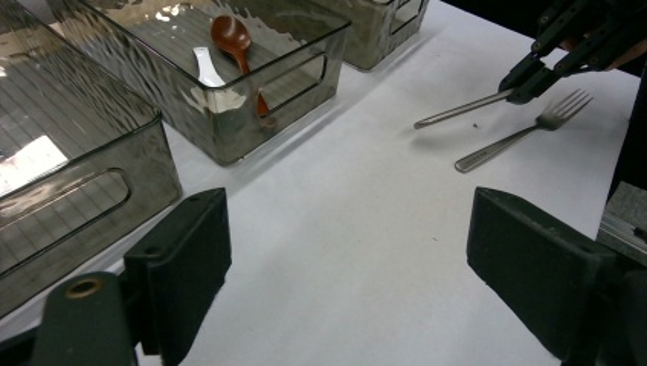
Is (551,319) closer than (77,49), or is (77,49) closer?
(551,319)

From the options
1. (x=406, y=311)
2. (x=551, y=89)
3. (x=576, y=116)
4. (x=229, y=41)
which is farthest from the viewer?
(x=551, y=89)

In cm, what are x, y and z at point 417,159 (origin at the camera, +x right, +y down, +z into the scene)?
(8.5, -2.2, 30.0)

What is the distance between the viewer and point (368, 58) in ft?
1.20

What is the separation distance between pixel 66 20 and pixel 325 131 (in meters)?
0.27

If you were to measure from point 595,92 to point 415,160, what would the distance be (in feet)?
0.97

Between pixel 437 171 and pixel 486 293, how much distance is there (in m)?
0.11

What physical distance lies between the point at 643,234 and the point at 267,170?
4.639ft

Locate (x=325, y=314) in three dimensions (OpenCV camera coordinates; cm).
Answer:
(0.2, 8.1, 20.5)

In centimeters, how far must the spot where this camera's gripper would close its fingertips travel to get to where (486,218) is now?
4.2

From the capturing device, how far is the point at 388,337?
0.660 feet

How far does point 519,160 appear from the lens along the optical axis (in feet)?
1.03

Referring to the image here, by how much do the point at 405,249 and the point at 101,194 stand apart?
8.72 inches

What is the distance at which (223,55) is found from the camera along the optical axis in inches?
14.20

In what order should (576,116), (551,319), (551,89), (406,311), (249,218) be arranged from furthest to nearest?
(551,89), (576,116), (249,218), (406,311), (551,319)

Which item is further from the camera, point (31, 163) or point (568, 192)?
point (568, 192)

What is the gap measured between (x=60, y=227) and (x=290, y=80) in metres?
0.23

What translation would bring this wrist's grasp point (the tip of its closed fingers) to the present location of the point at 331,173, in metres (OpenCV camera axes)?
(-0.002, -0.016, 0.165)

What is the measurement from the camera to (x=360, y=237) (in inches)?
9.55

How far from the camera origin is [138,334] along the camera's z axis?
0.07m

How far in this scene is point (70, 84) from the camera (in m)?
0.28

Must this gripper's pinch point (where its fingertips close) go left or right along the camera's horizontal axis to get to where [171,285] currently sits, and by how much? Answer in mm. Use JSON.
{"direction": "left", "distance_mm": 40}

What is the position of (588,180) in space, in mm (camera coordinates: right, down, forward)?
(250, -3, 310)

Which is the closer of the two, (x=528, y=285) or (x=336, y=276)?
(x=528, y=285)

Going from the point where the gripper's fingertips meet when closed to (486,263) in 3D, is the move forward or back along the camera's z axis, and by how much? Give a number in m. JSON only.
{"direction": "back", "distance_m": 0.023}

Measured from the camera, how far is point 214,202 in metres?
0.09

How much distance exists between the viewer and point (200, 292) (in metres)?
0.08
